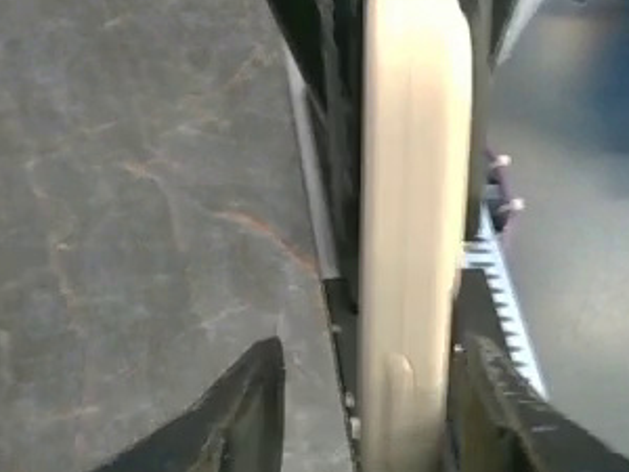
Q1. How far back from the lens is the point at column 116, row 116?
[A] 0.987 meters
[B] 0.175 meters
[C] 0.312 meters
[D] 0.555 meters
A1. [D]

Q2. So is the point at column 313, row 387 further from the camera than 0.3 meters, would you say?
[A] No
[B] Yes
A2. [B]

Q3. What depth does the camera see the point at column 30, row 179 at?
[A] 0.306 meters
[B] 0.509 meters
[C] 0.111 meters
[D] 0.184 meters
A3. [B]

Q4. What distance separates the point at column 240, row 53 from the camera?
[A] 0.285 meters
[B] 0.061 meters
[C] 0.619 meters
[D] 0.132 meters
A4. [C]

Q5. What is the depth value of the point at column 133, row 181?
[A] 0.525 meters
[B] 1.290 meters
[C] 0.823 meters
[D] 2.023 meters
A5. [A]

